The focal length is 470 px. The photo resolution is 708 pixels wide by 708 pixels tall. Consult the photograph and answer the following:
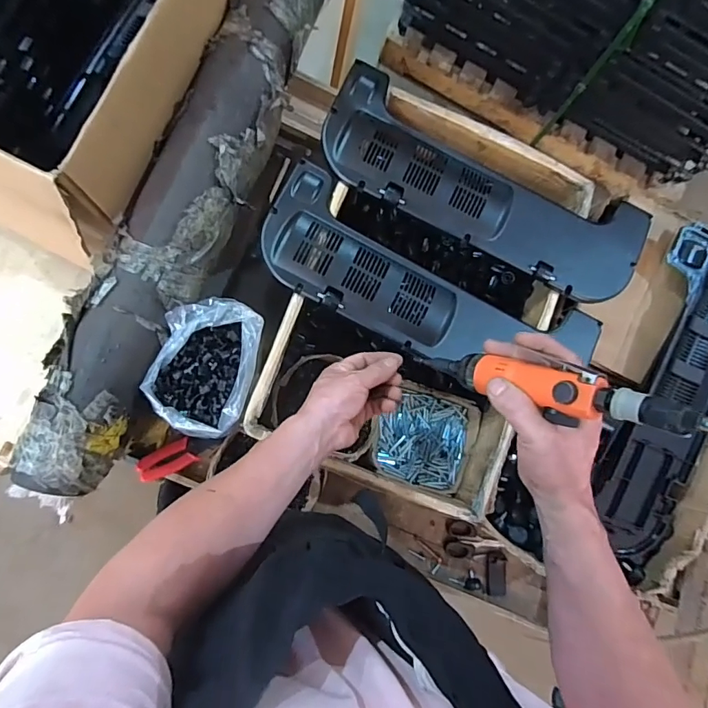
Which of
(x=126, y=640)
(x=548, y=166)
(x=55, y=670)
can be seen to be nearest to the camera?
(x=55, y=670)

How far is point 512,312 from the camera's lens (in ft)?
2.501

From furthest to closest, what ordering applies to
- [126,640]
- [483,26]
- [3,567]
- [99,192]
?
1. [483,26]
2. [3,567]
3. [99,192]
4. [126,640]

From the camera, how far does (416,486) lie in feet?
2.369

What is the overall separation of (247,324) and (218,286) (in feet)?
0.839

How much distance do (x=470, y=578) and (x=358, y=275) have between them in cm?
58.0

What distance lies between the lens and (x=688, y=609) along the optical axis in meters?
0.772

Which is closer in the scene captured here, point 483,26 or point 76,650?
point 76,650

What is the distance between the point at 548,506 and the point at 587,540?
4.0cm

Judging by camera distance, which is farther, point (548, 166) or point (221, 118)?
point (548, 166)

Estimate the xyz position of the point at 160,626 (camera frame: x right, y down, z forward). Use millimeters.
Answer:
(-156, 219, 367)

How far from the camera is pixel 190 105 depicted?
2.064ft

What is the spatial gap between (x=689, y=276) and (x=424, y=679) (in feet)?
2.318

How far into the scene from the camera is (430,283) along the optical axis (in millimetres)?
650

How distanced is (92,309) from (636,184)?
1.746 meters

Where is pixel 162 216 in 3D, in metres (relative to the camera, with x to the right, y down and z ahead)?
(-0.251, -0.178, 0.607)

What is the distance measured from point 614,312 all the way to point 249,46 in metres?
0.673

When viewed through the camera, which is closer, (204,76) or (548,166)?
(204,76)

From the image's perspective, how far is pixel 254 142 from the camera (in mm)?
642

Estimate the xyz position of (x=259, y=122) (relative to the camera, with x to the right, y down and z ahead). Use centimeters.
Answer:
(-12.9, -31.2, 64.1)

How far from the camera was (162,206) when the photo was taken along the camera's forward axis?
60.4cm

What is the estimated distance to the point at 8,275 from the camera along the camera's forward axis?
0.753 metres

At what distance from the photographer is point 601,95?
63.50 inches
